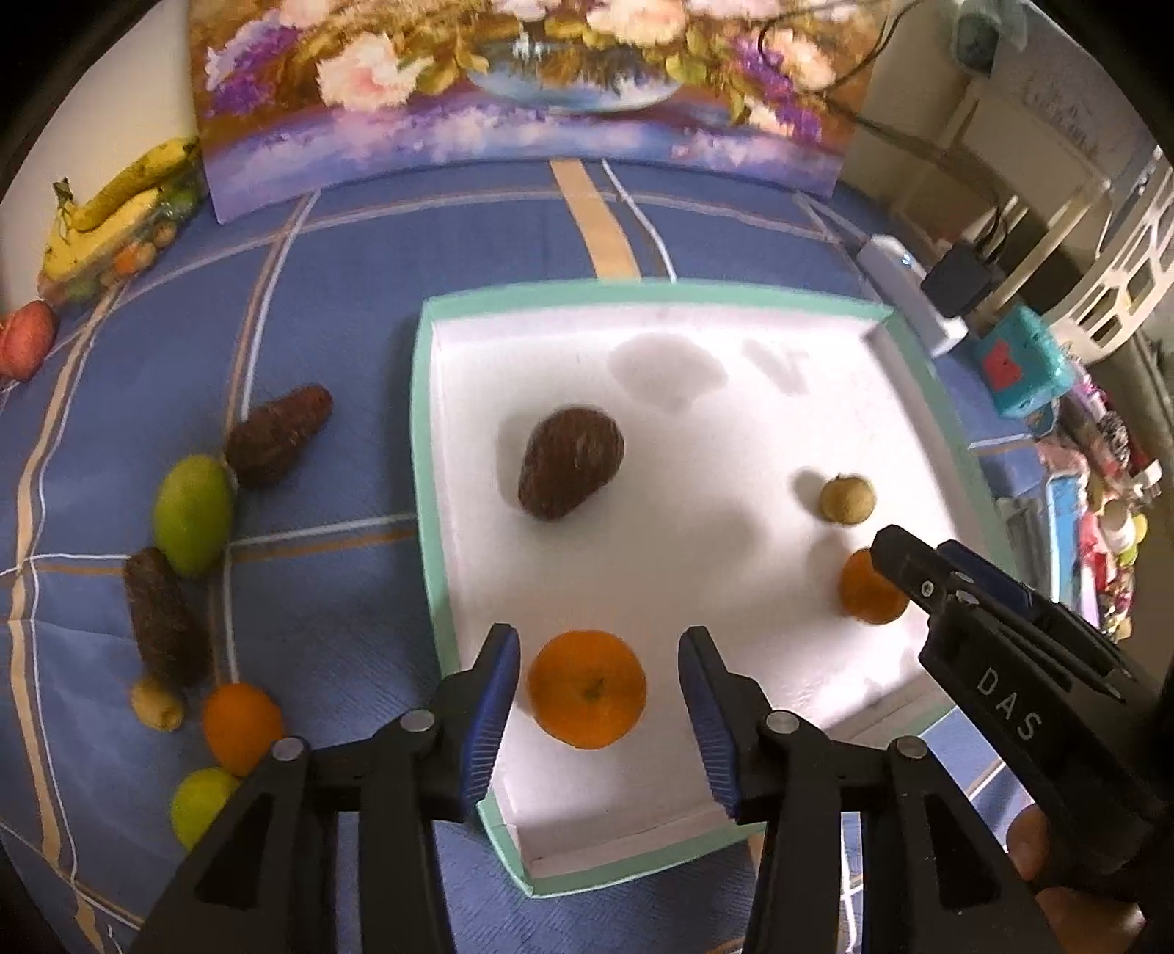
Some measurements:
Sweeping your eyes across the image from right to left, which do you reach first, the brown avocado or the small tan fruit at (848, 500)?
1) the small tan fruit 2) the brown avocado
1
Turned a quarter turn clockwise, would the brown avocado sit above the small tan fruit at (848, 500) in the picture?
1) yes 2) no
1
